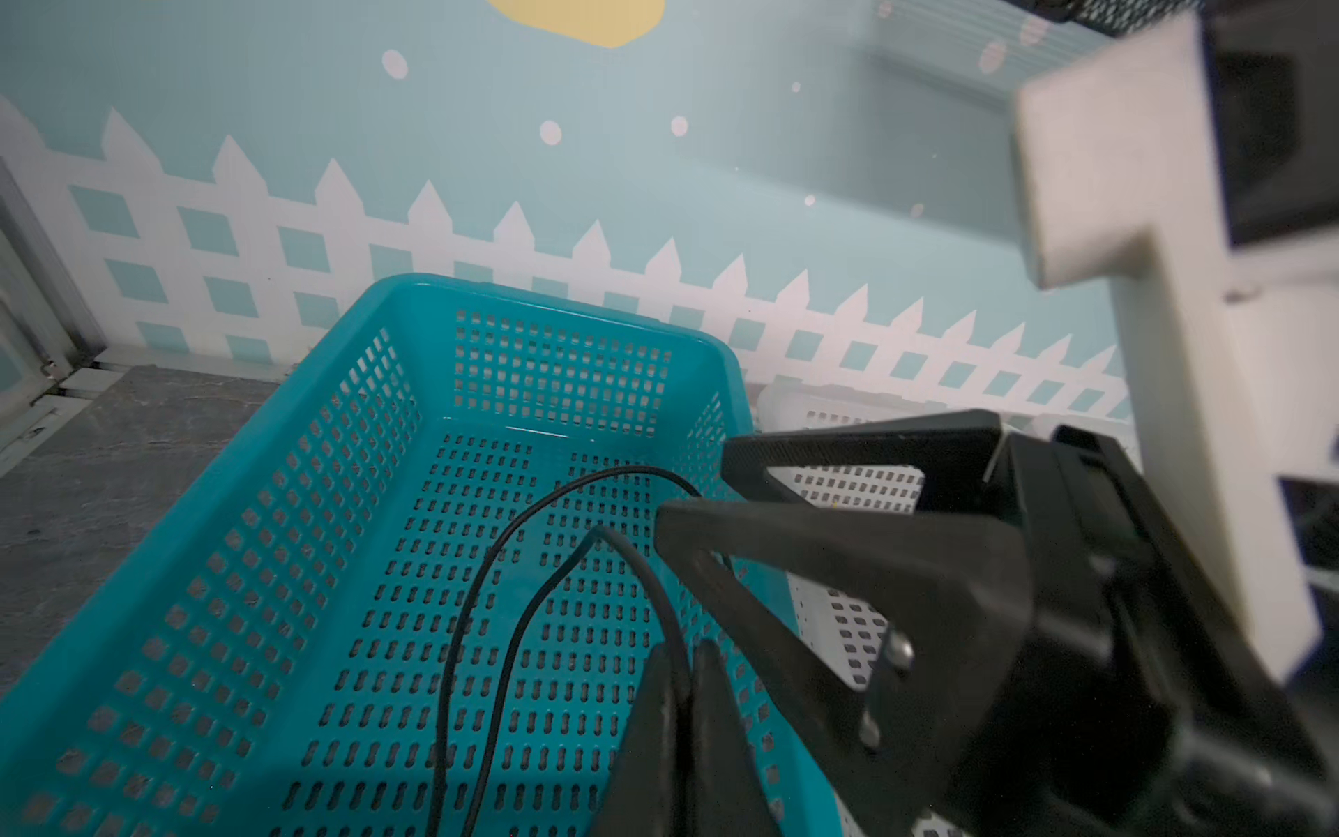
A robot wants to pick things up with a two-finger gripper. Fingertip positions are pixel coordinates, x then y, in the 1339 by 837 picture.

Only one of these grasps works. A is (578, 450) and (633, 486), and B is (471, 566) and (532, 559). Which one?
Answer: B

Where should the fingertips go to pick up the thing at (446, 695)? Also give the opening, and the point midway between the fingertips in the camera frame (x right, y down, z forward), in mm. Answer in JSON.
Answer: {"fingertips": [[485, 543], [523, 566]], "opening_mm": 29, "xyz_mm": [-112, 91, 301]}

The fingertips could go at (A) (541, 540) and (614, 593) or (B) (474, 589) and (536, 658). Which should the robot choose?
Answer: A

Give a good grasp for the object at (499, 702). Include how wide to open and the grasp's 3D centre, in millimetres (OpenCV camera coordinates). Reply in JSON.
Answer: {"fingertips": [[497, 575], [598, 557]], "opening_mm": 51, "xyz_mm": [-67, 78, 241]}

